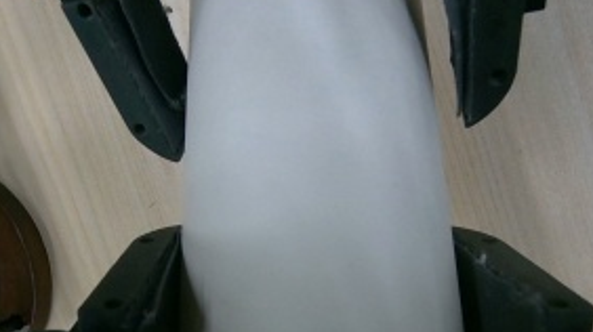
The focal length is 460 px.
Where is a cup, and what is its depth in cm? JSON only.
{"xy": [314, 225], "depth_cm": 6.5}
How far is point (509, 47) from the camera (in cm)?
8.2
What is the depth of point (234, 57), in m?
0.074
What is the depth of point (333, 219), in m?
0.065
